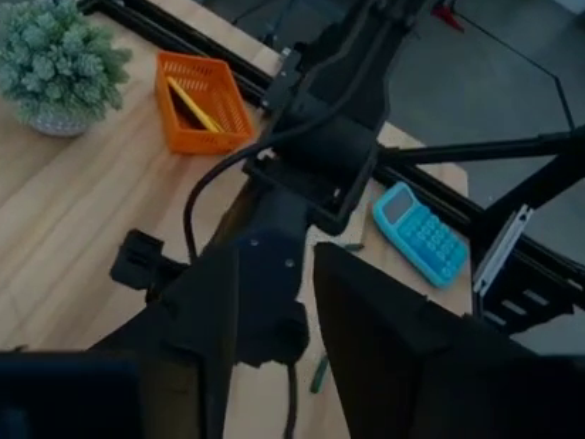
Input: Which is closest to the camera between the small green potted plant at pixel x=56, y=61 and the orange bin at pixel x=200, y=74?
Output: small green potted plant
